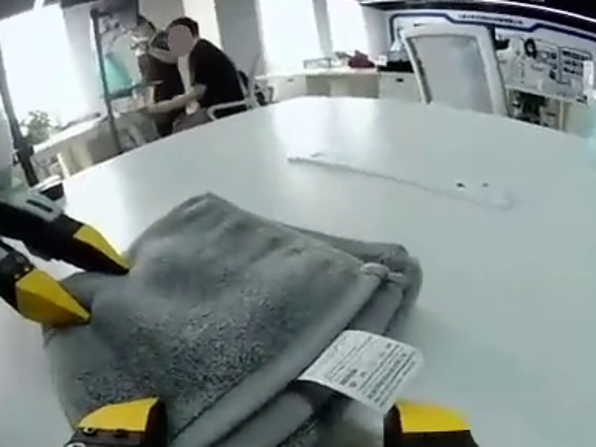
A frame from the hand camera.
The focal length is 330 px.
Report the depth value at the surface at 281,295. A rough figure will do. Write numbers in words.

One hundred forty-two millimetres.

Please tell me the depth of the surface at 481,120 as seen from the camera. A rough figure will do. Write numbers in words.

Six hundred fifty-eight millimetres.

How far into the scene is the surface at 351,284, counting from the camera? A rough figure will do. Write numbers in words.

One hundred forty-five millimetres.

